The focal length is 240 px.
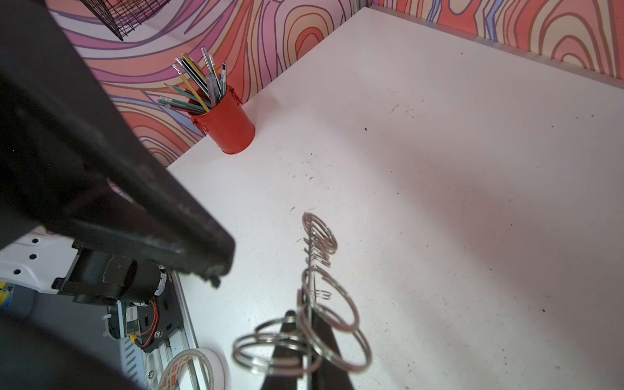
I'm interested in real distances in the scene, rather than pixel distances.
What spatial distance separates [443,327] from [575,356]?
0.114 meters

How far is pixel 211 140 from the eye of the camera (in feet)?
1.860

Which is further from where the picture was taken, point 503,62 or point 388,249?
point 503,62

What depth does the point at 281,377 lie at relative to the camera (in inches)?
2.47

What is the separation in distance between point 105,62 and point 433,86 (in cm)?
63.1

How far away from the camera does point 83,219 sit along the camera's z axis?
0.073m

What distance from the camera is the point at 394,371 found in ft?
0.934

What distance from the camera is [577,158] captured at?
33.2 centimetres

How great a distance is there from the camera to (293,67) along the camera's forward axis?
0.603 metres

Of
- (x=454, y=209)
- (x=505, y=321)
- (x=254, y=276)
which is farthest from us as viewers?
(x=254, y=276)

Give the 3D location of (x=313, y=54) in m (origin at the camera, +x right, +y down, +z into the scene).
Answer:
(0.003, -0.345, 0.608)

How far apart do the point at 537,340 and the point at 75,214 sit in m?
0.394

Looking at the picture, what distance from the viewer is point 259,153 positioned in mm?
502

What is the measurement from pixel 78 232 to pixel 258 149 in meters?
0.448

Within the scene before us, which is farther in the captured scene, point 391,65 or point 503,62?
point 391,65

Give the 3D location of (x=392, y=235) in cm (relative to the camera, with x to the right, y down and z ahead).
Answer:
(11.7, 5.5, 35.2)

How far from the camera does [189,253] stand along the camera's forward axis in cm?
6.1

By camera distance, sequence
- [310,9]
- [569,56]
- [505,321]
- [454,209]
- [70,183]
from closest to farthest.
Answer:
[70,183], [505,321], [454,209], [569,56], [310,9]

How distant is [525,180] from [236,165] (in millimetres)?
487

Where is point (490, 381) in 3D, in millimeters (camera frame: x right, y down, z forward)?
(186, 182, 262)

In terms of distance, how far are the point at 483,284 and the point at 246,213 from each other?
0.368 metres

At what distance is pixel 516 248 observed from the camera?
0.306 meters
